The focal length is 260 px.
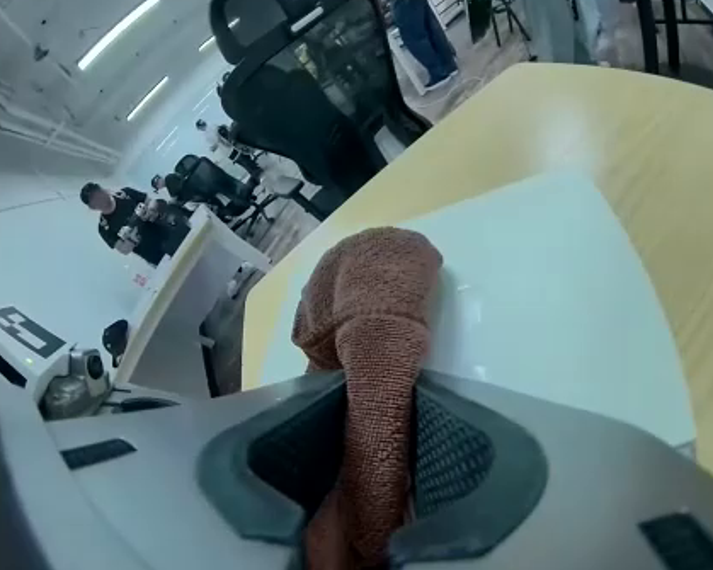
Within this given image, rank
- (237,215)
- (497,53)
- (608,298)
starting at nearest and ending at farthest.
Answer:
(608,298) → (497,53) → (237,215)

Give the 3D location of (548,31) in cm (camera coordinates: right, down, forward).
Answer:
(90.6, -116.8, 65.0)

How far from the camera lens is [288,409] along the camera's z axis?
0.258 feet

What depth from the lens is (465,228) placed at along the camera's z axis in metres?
0.140

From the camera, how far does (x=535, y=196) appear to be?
116mm

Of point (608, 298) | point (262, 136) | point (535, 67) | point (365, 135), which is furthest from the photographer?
point (365, 135)

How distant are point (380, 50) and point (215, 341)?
8.141ft

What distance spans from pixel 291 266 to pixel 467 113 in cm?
34.2

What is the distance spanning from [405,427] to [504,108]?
363 mm

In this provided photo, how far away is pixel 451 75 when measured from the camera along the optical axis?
1.914m

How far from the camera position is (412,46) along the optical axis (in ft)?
5.561

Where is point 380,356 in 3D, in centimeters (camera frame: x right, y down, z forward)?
(0.8, 2.6, 9.4)

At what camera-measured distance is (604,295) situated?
3.06 inches

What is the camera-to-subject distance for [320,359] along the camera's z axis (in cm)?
12.1

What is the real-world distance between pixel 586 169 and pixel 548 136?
65 mm

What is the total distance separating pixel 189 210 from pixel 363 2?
9.350 ft

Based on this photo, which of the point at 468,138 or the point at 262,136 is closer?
the point at 468,138

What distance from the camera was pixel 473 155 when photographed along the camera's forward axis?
247 mm

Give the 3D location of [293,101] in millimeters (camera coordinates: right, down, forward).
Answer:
(-161, -434, 515)

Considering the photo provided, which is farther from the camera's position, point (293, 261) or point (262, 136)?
point (262, 136)

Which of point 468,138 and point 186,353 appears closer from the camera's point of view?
point 468,138

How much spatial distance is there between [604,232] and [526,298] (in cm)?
4.9

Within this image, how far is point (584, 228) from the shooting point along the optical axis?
3.61 inches
